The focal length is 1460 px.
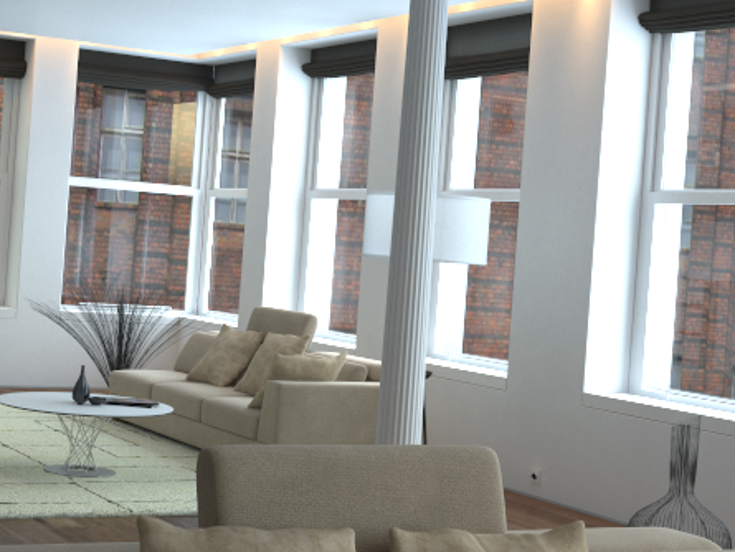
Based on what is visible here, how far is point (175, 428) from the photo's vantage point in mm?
9700

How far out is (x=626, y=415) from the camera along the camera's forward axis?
8.27m

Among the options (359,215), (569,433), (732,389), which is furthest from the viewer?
(359,215)

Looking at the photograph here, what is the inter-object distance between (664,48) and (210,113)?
581 cm

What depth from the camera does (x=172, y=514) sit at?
24.0 ft

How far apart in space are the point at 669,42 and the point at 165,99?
5.91 metres

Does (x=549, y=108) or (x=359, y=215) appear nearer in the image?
(x=549, y=108)

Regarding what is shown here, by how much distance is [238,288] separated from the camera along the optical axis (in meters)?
12.9

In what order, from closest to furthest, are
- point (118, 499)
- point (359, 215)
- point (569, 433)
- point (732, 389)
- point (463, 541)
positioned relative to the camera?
point (463, 541)
point (118, 499)
point (732, 389)
point (569, 433)
point (359, 215)

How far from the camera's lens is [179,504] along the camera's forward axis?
7.50 meters

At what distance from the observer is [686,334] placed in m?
8.39

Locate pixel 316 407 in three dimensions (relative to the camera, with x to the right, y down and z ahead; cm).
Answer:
(-31, 77, 869)

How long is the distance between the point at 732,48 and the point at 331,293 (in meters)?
4.27

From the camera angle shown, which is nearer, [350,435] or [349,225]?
[350,435]

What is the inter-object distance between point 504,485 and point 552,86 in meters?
2.43

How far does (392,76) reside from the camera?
10396mm

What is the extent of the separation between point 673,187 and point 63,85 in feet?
19.4

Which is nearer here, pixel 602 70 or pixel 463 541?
pixel 463 541

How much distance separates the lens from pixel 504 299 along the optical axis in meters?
9.76

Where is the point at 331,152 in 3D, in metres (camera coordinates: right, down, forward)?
(-0.29, -0.99, 11.77)

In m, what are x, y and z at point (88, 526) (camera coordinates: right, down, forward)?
(-1.32, 1.18, 6.86)

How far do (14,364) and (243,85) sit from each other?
10.3 ft

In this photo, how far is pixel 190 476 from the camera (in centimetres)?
842
